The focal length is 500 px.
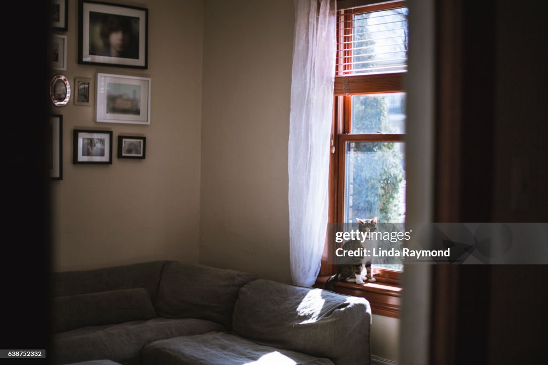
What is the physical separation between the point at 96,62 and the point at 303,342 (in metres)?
2.61

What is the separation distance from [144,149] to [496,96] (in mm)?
3876

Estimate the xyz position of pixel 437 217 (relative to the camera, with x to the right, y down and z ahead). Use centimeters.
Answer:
(17, 4, 54)

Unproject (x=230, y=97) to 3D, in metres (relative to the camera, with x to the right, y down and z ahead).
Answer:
(-0.36, -0.71, 4.21)

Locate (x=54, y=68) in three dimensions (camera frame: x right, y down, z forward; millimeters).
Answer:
(-1620, -841, 3721)

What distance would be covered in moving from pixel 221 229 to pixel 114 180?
960 mm

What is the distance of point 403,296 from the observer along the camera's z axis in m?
0.55

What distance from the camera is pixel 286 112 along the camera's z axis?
374cm

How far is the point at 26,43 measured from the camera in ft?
1.61

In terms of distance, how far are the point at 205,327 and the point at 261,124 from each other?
5.14 ft

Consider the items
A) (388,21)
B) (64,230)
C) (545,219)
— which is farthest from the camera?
(64,230)

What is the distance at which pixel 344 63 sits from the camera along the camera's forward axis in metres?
3.41

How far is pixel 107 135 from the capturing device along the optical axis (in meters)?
3.95

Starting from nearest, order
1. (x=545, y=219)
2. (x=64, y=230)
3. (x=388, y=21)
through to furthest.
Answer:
(x=545, y=219)
(x=388, y=21)
(x=64, y=230)

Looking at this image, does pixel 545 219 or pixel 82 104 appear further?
pixel 82 104

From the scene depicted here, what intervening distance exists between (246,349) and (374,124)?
1646mm

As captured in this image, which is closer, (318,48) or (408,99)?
(408,99)

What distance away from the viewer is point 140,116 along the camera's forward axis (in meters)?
4.13

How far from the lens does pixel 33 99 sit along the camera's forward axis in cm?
49

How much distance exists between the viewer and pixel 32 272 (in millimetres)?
498

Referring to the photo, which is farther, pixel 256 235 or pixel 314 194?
pixel 256 235

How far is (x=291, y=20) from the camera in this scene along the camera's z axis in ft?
12.1

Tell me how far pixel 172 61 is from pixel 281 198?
158cm
